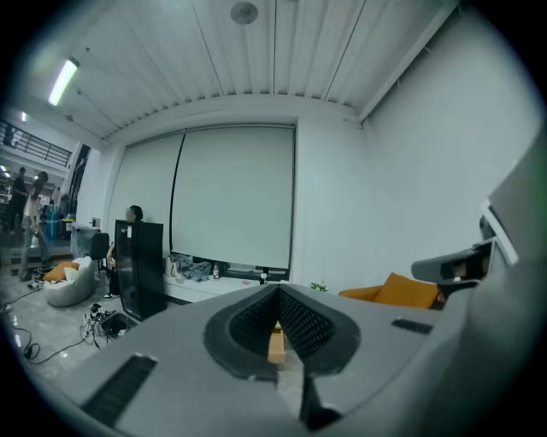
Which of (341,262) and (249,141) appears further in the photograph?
(249,141)

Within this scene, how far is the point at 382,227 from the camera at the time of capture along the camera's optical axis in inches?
49.99

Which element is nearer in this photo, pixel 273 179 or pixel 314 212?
pixel 314 212

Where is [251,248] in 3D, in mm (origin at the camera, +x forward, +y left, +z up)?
(1481, 287, -361)

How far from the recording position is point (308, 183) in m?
1.388

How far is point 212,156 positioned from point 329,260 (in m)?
2.004

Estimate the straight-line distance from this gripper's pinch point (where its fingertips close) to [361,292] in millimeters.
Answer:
1320

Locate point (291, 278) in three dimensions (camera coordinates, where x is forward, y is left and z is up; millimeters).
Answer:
(1361, -175, -678)

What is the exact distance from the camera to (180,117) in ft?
4.661

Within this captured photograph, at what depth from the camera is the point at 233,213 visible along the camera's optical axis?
153.0cm

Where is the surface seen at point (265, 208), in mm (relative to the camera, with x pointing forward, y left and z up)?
(1525, 128, 113)

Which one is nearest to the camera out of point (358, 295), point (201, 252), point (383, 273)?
point (358, 295)

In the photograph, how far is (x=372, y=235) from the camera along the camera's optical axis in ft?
4.387

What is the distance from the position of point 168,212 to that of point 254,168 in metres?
1.397

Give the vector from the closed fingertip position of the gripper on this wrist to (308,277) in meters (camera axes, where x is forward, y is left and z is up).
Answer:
(1.184, -0.344, -0.589)

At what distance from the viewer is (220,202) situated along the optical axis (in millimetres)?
1547

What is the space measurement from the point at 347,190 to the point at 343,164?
13.45 inches

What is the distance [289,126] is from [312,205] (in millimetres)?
1214

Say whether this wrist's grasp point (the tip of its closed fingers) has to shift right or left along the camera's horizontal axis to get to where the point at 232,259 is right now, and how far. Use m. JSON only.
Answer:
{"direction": "left", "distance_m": 0.543}

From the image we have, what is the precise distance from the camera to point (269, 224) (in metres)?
1.503

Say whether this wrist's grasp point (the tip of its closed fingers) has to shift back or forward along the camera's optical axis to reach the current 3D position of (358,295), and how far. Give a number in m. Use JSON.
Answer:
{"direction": "forward", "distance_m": 0.842}

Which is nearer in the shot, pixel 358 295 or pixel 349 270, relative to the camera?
pixel 358 295

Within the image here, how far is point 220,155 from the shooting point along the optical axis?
5.254 ft

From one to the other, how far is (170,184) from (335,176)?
89.74 inches

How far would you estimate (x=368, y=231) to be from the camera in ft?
4.400

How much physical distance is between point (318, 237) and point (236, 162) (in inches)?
54.47

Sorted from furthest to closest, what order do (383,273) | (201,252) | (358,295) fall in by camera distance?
(201,252) → (383,273) → (358,295)
